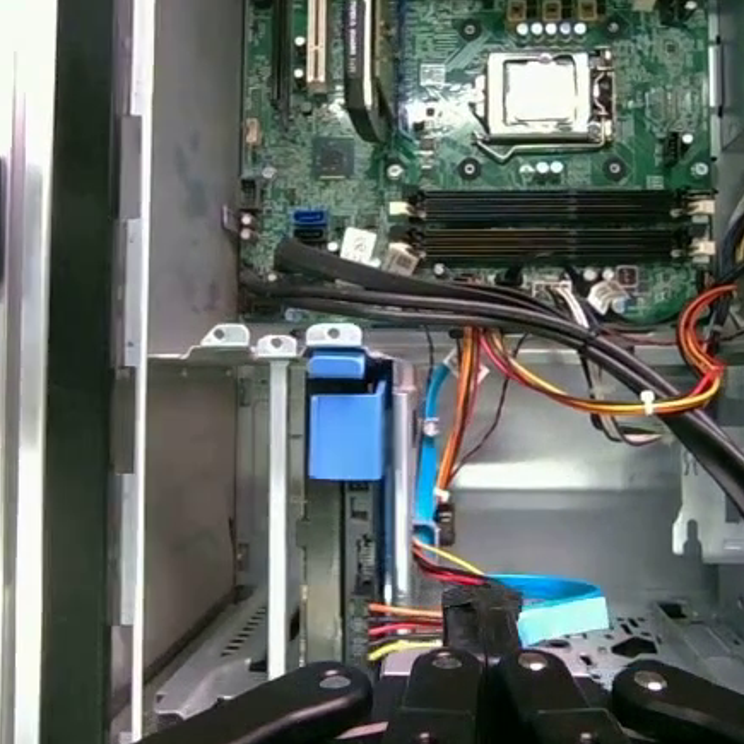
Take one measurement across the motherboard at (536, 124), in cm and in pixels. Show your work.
Actual size ≈ 24.2 cm
Opposite edges: (243, 124), (708, 124)
Size in the image = 708 - 243 = 465 px
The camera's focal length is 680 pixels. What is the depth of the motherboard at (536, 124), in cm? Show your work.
Depth = focal length × actual size / size in the image = 680 × 24.2 / 465 = 35.4 cm
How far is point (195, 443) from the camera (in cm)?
30.1
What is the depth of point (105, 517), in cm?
19.3
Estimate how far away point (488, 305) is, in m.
0.281
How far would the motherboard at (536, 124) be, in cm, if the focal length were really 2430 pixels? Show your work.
Depth = focal length × actual size / size in the image = 2430 × 24.2 / 465 = 126.5 cm
